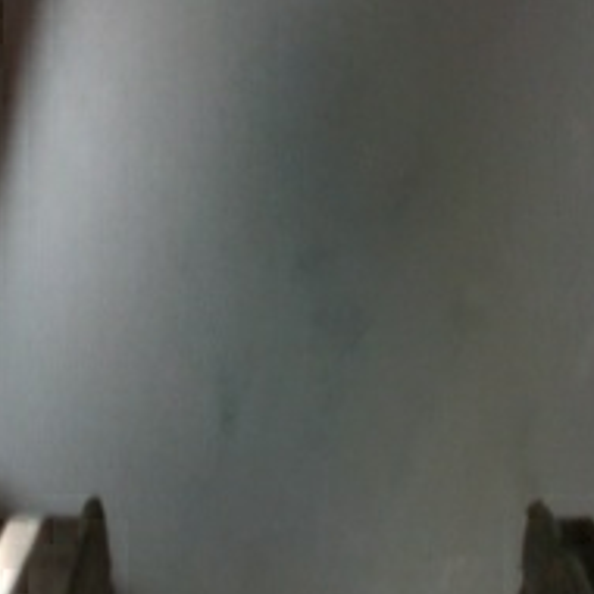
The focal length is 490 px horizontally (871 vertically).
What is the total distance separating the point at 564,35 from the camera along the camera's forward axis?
14.5 cm

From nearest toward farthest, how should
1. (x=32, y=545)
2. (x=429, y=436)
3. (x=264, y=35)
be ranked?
(x=32, y=545) < (x=264, y=35) < (x=429, y=436)

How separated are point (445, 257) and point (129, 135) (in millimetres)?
101

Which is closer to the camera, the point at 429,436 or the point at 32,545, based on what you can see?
the point at 32,545

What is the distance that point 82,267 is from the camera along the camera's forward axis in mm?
157

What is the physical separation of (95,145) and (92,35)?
1.8 centimetres

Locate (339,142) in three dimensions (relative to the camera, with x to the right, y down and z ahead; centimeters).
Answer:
(1.3, -2.7, 15.0)

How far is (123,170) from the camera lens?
0.15 metres

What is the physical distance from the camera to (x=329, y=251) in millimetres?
157

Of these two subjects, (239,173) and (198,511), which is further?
(198,511)

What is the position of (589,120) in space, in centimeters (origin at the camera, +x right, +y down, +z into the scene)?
(8.7, -3.0, 15.0)

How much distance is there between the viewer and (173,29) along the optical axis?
144 millimetres

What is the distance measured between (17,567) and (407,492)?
0.13 m

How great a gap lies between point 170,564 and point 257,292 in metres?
0.07

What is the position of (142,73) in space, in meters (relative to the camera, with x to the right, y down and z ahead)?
(-0.046, -0.038, 0.146)

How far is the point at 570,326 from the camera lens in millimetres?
163

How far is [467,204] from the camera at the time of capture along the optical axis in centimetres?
15.4

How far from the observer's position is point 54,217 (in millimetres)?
154

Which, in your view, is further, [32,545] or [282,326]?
[282,326]

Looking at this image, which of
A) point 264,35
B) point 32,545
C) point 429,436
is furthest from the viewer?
point 429,436

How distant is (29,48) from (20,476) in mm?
83

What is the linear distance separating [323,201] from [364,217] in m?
0.01

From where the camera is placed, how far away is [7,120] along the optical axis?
0.487 feet
